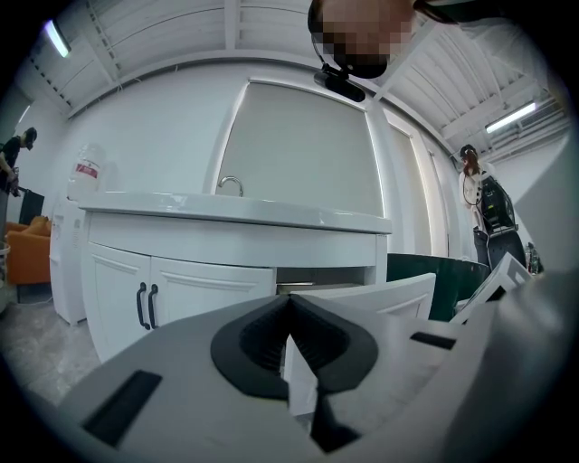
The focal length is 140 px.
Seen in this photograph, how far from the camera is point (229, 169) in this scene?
0.925m

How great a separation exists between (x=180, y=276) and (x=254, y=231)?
195 millimetres

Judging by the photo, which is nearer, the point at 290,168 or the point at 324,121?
the point at 290,168

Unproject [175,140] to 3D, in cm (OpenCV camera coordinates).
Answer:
(-78.8, -63.3, 69.7)

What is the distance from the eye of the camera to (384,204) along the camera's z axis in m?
1.150

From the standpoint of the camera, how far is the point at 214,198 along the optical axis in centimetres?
25.8

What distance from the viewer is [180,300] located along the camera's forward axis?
0.779ft

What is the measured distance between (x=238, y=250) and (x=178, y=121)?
1226 millimetres

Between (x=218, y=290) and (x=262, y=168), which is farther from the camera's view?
(x=262, y=168)

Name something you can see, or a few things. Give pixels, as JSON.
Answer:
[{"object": "drawer", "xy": [370, 301]}]

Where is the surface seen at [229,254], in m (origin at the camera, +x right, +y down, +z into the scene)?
(-0.123, 0.052, 0.274)

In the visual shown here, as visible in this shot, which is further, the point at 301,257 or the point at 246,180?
the point at 246,180

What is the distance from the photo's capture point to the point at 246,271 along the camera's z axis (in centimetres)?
27.6

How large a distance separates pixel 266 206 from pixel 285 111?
1.361 meters

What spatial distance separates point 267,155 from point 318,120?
71.0 cm

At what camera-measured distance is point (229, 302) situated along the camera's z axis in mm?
263

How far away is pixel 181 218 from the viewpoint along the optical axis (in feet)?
0.842

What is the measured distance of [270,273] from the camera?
11.34 inches
